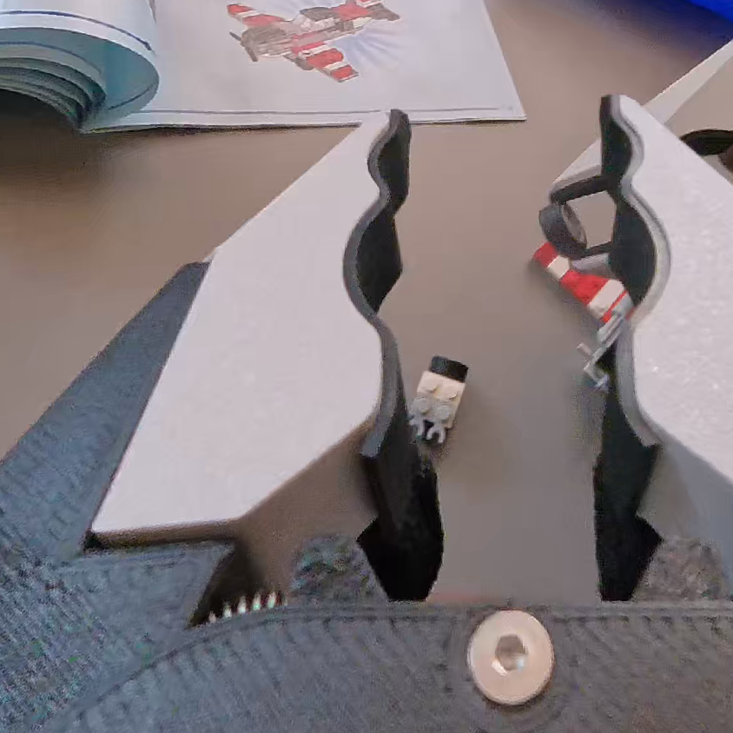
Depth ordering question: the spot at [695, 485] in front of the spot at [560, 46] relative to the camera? yep
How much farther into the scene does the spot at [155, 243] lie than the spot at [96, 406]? 0.194 m
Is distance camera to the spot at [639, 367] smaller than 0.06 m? nope
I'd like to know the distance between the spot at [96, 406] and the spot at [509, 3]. 0.355 m
